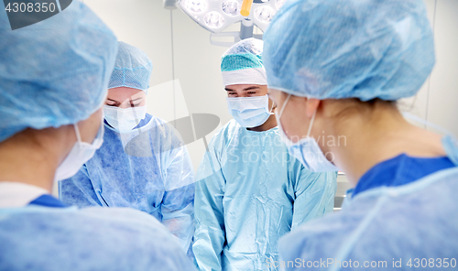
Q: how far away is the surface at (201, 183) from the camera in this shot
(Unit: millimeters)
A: 1126
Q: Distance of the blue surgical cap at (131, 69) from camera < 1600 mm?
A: Yes.
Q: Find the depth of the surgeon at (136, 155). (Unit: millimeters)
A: 1118
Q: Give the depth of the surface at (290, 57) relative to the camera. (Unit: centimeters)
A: 64.1
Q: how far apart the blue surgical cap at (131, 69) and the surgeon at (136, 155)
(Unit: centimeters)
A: 28.7
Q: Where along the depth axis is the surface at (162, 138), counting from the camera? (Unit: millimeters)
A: 1157
